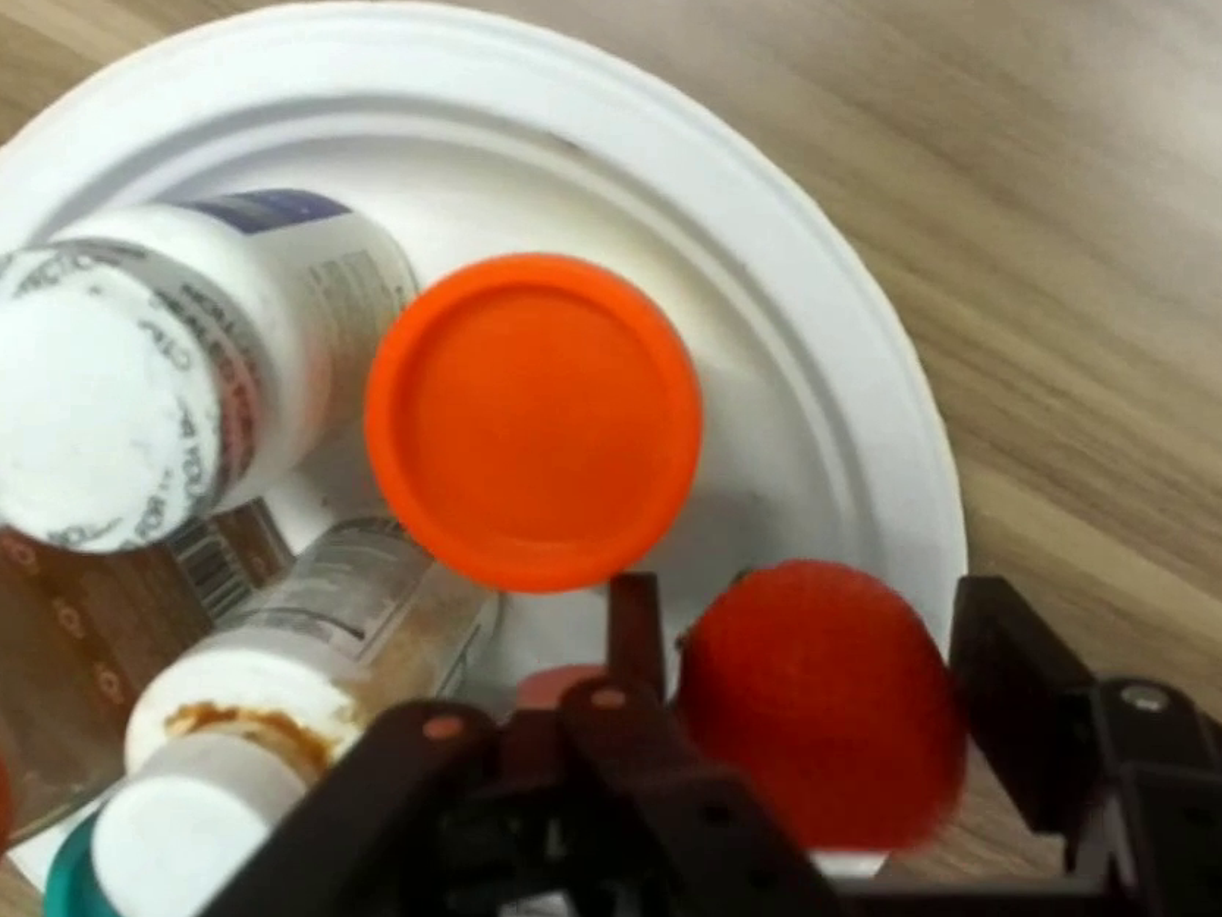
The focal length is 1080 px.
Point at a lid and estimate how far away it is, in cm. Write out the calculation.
Location: (534, 396)
Edge pixels: (533, 254), (533, 590)
Apparent size = 590 - 254 = 336 px
Real size ≈ 5.0 cm
Distance from the camera = focal length × real size / apparent size = 1080 × 5.0 / 336 = 16.1 cm
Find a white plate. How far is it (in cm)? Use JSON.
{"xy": [509, 144], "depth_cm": 18.7}
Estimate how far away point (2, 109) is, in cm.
21.3
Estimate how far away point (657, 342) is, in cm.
15.3
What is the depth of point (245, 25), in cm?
18.4
